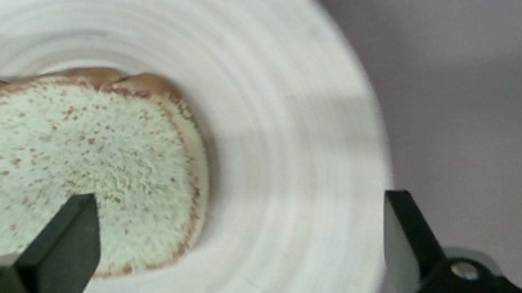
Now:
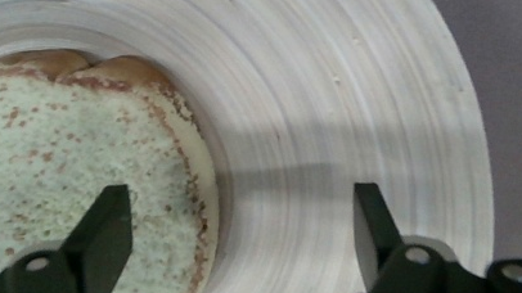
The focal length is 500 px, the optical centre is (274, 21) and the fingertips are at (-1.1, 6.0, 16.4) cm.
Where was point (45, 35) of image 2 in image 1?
[91, 56]
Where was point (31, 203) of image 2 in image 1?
[79, 173]
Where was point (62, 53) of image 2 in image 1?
[103, 70]
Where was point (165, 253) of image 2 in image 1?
[170, 212]
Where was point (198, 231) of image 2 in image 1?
[193, 197]
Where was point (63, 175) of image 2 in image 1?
[101, 154]
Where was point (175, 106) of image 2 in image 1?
[179, 109]
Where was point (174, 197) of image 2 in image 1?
[177, 172]
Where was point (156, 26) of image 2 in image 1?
[168, 53]
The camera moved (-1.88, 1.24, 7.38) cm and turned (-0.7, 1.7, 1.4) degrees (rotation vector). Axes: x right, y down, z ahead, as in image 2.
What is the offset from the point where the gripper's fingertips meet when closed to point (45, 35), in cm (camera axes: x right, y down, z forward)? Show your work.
Match in image 1: (91, 56)
Lens distortion: small
Without the rotation = (91, 56) rotated by (0.7, -1.7, -1.4) degrees = (75, 55)
Parallax in x = 75 − 45 = 30 px
Pixels from centre = 75 − 274 = -199 px
Depth = (focal length × move right − pixels from centre × move ahead) / parallax = (500 × (-1.88) − (-199) × 7.38) / 30 = (-940 − (-1468.62)) / 30 = 528.62 / 30 = 17.6 cm
Right of the camera = (x − centre x) × depth / focal length = (45 − 274) × 17.6 / 500 = -8.1 cm
Down from the camera = (y − centre y) × depth / focal length = (35 − 21) × 17.6 / 500 = 0.5 cm
From the fingertips = (right, down, depth) − fingertips = (-8.1, 0.5, 17.6) − (-1.1, 6.0, 16.4) = (-7.0, -5.5, 1.2) cm
Would the fingertips close on that exact spot? no
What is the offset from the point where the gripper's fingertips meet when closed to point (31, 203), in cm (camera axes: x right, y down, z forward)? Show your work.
Match in image 1: (79, 173)
Lens distortion: small
Without the rotation = (79, 173) rotated by (0.7, -1.7, -1.4) degrees = (66, 173)
Parallax in x = 66 − 31 = 35 px
Pixels from centre = 66 − 274 = -208 px
Depth = (focal length × move right − pixels from centre × move ahead) / parallax = (500 × (-1.88) − (-208) × 7.38) / 35 = (-940 − (-1535.04)) / 35 = 595.04 / 35 = 17.0 cm
Right of the camera = (x − centre x) × depth / focal length = (31 − 274) × 17.0 / 500 = -8.3 cm
Down from the camera = (y − centre y) × depth / focal length = (203 − 21) × 17.0 / 500 = 6.2 cm
From the fingertips = (right, down, depth) − fingertips = (-8.3, 6.2, 17.0) − (-1.1, 6.0, 16.4) = (-7.2, 0.2, 0.6) cm
Would the fingertips close on that exact spot? no
